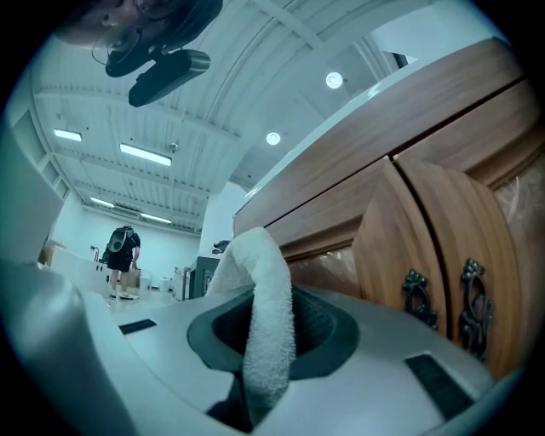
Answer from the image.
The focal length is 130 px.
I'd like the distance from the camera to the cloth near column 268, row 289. Around 0.079 metres
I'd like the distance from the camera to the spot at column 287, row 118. Around 4.529 metres
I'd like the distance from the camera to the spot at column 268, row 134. Around 4.853 metres
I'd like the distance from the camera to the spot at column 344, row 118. Around 0.109 metres
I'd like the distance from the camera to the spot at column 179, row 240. Around 4.869 metres
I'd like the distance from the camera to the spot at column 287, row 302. Around 0.080 metres
